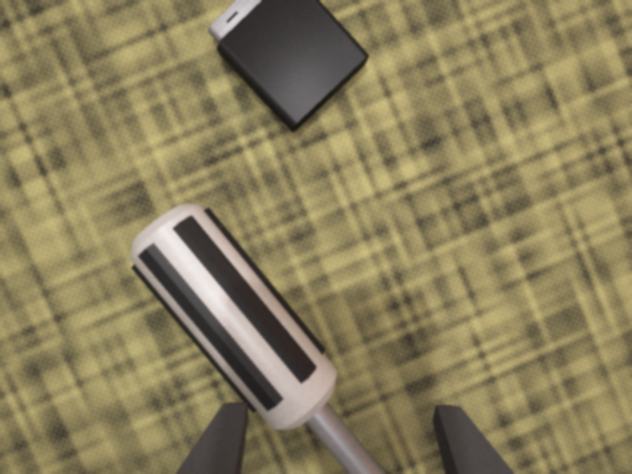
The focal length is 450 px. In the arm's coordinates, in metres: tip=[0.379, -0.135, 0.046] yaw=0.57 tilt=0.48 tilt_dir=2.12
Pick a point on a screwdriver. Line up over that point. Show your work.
Screwdriver: at (245, 327)
Going straight down, the gripper lands at: (335, 380)
Gap right in the image: about -0.027 m
Gap up in the image: about 0.024 m
Image right, in the arm's axes = (cos(yaw), sin(yaw)) = (cos(0.57), sin(0.57)) = (0.842, 0.540)
Image up, in the arm's axes = (-sin(yaw), cos(yaw)) = (-0.540, 0.842)
Move = gap right * image right + gap up * image up = -0.027 * (0.842, 0.540) + 0.024 * (-0.540, 0.842) = (-0.036, 0.006) m
Goal = tip + move = (0.379, -0.135) + (-0.036, 0.006) = (0.343, -0.129) m
Distance to move = sqrt((-0.036)^2 + 0.006^2) = 0.036 m
Lined up before moving (within 0.02 m)? 0.036 >= 0.02, so no
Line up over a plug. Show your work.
Plug: at (288, 53)
Going straight down, the gripper lands at: (335, 380)
Gap right in the image: about -0.018 m
Gap up in the image: about 0.105 m
Image right, in the arm's axes = (cos(yaw), sin(yaw)) = (cos(0.57), sin(0.57)) = (0.842, 0.540)
Image up, in the arm's axes = (-sin(yaw), cos(yaw)) = (-0.540, 0.842)
Move = gap right * image right + gap up * image up = -0.018 * (0.842, 0.540) + 0.105 * (-0.540, 0.842) = (-0.072, 0.079) m
Goal = tip + move = (0.379, -0.135) + (-0.072, 0.079) = (0.307, -0.056) m
Distance to move = sqrt((-0.072)^2 + 0.079^2) = 0.107 m
Lined up before moving (within 0.02 m)? 0.107 >= 0.02, so no
